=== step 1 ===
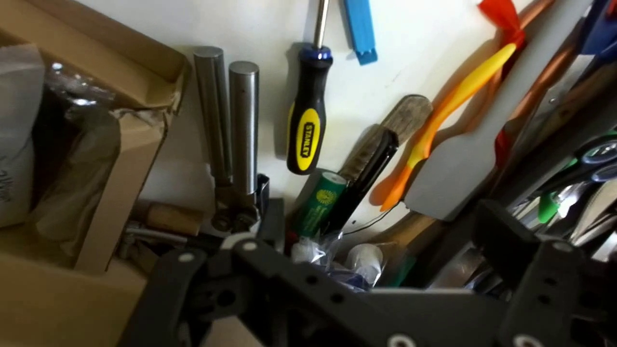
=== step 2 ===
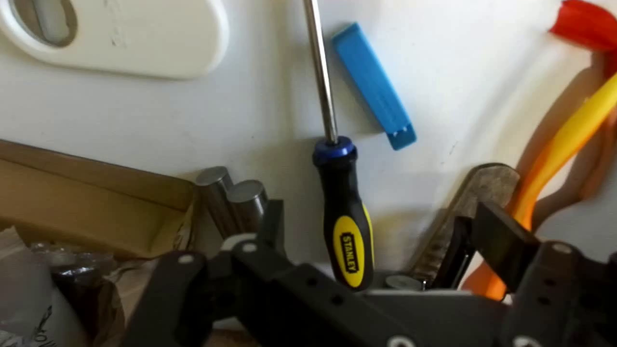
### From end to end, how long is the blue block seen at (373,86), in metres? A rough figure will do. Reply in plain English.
It measures roughly 0.06m.

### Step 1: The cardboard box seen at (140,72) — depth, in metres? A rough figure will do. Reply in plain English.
The depth is 0.23m.

